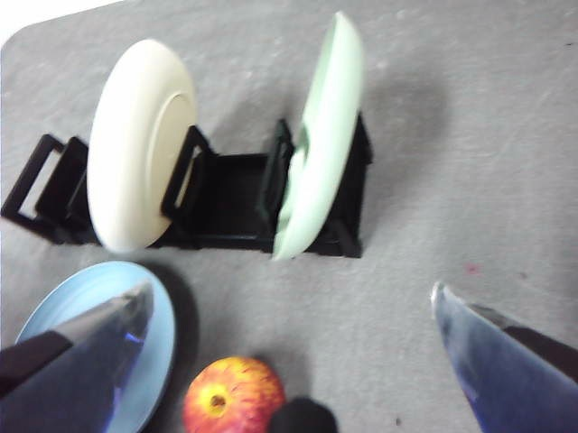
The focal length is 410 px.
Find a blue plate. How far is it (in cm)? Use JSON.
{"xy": [97, 283], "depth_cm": 44.4}
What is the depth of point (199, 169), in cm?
45.6
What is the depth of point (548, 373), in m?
0.083
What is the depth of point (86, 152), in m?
0.505
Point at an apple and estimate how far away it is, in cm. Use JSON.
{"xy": [236, 394], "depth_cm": 28.5}
